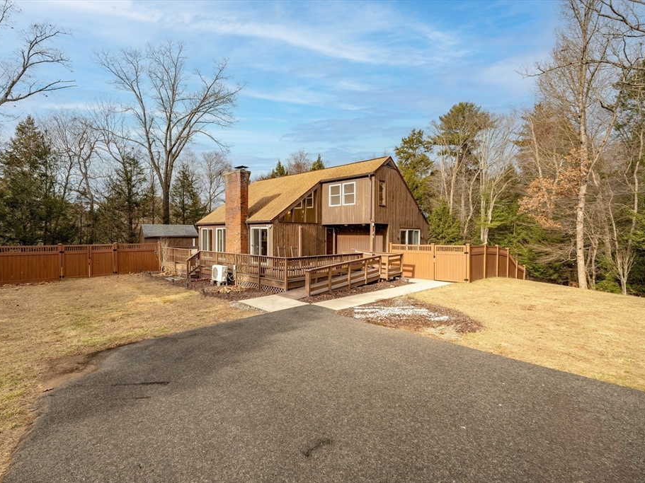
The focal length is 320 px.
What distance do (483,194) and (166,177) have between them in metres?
31.1

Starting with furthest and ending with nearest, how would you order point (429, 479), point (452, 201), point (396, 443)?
point (452, 201) > point (396, 443) > point (429, 479)

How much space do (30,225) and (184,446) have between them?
82.7 feet

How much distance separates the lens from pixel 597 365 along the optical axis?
19.1ft

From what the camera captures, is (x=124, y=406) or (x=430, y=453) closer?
(x=430, y=453)

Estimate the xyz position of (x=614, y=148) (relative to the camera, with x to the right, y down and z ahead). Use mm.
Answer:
(17907, -5743, 20502)

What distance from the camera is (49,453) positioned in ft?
10.3

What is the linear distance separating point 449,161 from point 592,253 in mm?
16426

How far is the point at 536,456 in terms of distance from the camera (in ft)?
10.9

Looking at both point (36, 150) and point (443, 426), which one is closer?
point (443, 426)

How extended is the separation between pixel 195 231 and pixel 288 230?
15.1 metres

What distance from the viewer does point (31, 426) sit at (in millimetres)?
3618

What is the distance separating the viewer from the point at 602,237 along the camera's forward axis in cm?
2136

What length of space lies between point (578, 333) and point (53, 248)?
22.5 meters

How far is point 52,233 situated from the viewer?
2183 centimetres

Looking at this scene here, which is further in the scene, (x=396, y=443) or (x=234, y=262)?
(x=234, y=262)

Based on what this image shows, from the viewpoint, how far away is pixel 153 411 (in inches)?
157

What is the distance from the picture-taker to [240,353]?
6.06 metres

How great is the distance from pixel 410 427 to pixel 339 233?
57.3 feet

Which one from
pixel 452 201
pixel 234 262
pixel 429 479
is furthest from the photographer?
pixel 452 201

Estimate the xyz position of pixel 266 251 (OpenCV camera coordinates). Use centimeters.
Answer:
(-311, 54, 1746)

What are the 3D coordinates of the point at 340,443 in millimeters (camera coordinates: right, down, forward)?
(181, 2151, 3412)

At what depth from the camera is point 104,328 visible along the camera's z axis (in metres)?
7.82
